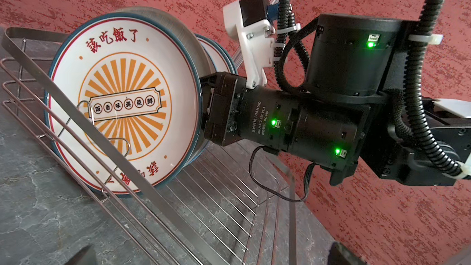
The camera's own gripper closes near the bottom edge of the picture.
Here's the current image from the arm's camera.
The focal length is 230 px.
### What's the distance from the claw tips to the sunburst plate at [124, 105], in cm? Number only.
23.2

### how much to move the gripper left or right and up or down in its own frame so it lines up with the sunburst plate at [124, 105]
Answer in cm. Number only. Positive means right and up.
(-10.5, -2.1)

